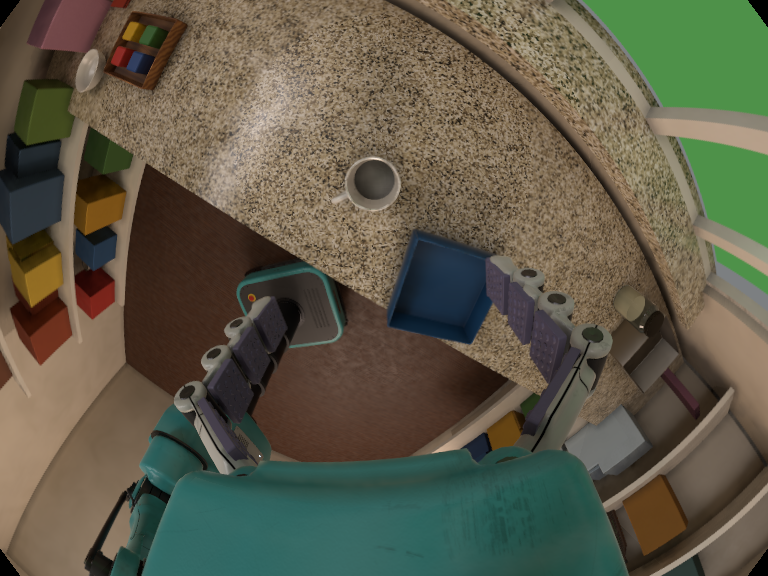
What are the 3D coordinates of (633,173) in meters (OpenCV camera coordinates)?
(0.383, -0.176, 0.282)

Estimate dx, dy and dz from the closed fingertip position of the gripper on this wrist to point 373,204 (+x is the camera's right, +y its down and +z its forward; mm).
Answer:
(-16, -151, 330)

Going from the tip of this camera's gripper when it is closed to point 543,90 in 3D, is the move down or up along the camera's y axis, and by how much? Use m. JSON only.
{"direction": "up", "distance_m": 0.271}

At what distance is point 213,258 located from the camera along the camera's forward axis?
155.0 centimetres

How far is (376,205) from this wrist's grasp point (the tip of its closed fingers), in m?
0.35

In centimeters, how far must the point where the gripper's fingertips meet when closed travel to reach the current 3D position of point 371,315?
159.1

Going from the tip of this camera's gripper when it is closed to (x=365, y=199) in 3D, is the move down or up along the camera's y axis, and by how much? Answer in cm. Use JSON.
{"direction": "up", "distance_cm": 17.0}

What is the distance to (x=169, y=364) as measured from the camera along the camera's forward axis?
2.00 m

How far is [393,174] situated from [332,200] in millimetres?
133

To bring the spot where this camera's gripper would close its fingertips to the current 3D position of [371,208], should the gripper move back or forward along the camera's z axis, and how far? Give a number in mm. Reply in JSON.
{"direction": "forward", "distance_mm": 298}

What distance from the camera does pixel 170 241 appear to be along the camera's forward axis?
4.877 ft

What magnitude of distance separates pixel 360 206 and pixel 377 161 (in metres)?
0.12

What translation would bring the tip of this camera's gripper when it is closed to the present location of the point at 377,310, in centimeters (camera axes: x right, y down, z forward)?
(-3.8, 13.4, 156.4)

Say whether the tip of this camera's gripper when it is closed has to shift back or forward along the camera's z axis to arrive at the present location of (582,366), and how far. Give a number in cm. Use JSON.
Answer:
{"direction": "back", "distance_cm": 8.5}

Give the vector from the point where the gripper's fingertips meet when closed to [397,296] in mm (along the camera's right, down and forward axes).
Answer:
(28, 13, 396)

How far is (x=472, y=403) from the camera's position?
6.990ft

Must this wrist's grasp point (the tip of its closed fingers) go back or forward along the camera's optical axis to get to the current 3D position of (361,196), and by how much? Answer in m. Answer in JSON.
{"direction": "forward", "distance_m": 0.361}

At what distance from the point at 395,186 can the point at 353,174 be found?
80 millimetres

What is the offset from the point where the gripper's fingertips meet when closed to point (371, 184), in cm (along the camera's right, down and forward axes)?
(-2.2, -20.2, 36.0)

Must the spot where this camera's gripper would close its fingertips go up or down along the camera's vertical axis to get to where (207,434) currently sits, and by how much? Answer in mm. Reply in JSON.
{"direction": "down", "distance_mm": 41}
